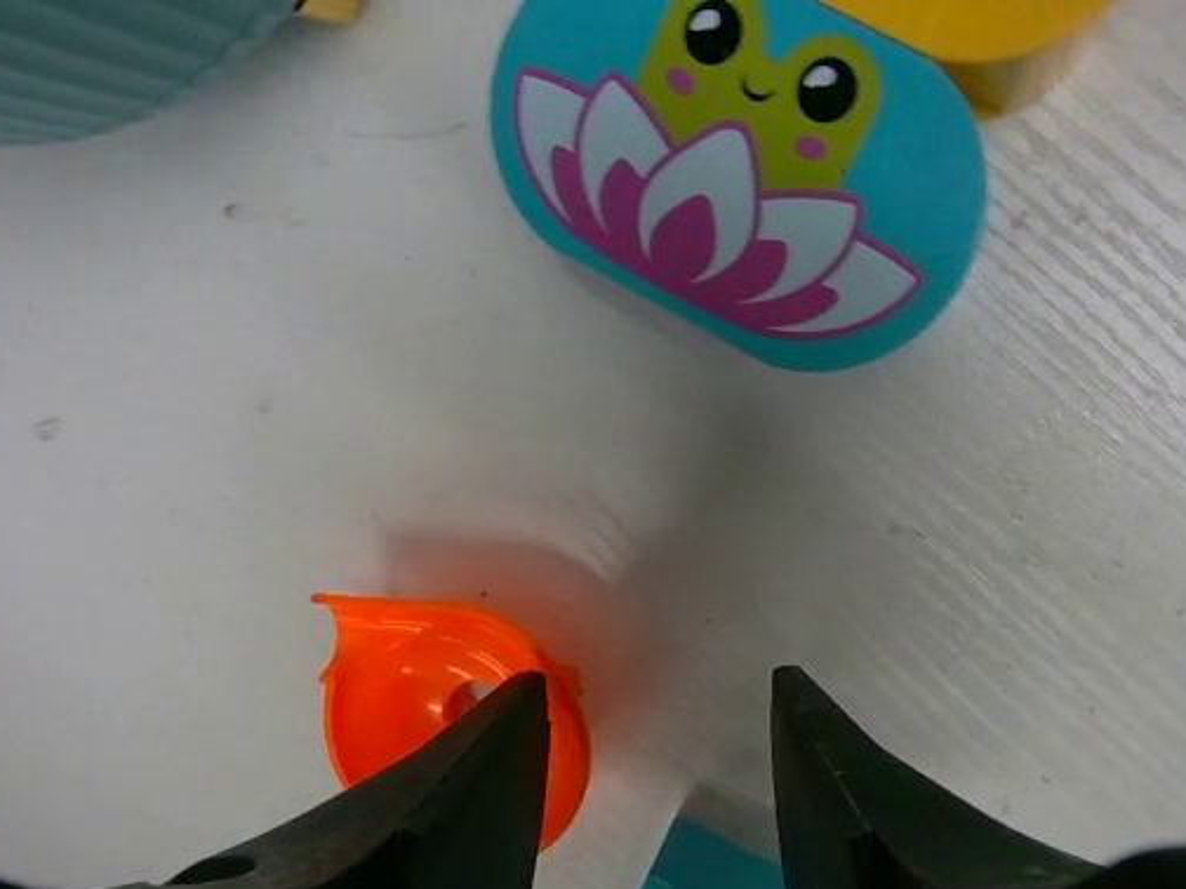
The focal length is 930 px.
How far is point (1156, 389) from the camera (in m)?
0.134
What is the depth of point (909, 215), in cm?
10.7
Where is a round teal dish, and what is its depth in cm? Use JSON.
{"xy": [31, 71], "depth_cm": 10.1}
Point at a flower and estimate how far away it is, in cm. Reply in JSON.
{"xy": [777, 264], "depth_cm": 11.2}
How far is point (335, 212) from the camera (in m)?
0.154
